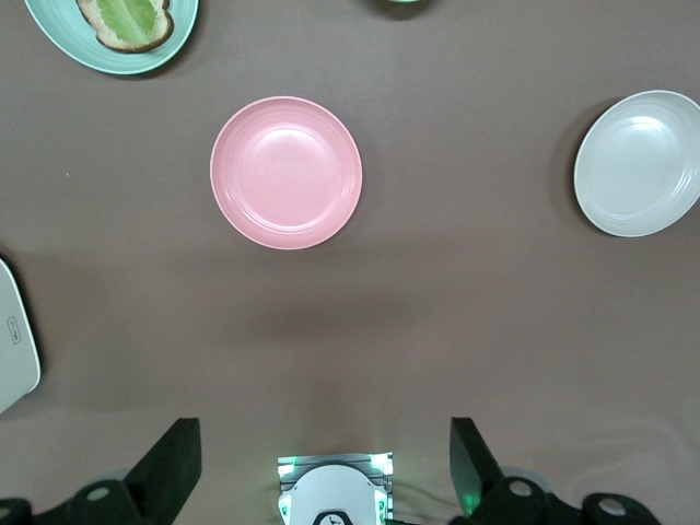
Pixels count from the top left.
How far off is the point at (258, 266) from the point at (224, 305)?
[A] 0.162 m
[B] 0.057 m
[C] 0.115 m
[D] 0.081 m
[D]
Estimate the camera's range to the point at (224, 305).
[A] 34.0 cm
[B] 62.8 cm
[B]
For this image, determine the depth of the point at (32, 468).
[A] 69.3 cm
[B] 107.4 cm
[A]
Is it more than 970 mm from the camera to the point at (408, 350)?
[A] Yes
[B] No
[B]
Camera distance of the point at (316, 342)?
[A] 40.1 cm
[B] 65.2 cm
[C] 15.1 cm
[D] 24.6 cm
[B]
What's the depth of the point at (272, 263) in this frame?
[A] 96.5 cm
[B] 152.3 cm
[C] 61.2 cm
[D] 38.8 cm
[C]
